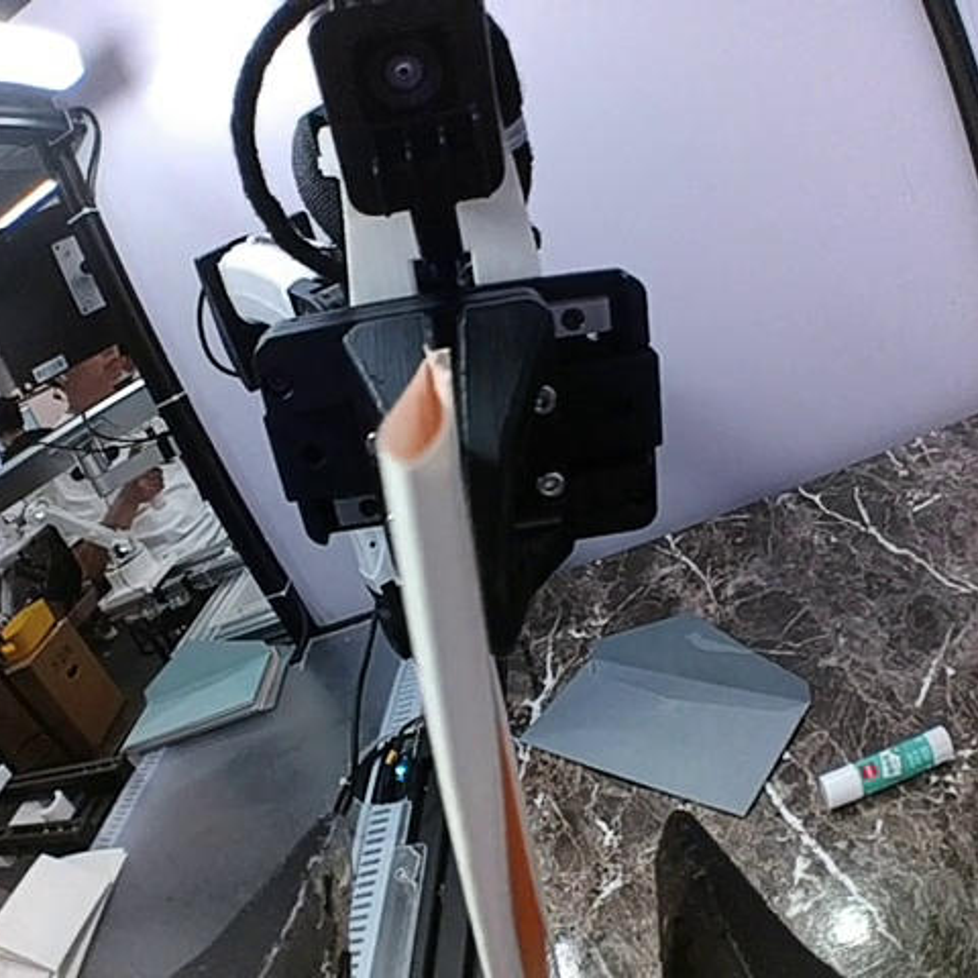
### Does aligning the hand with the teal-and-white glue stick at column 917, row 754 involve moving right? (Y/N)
Y

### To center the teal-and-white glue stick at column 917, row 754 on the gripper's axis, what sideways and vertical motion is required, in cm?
right 26.0 centimeters, down 21.9 centimeters

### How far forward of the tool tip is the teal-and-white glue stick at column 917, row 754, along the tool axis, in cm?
about 19.7 centimeters

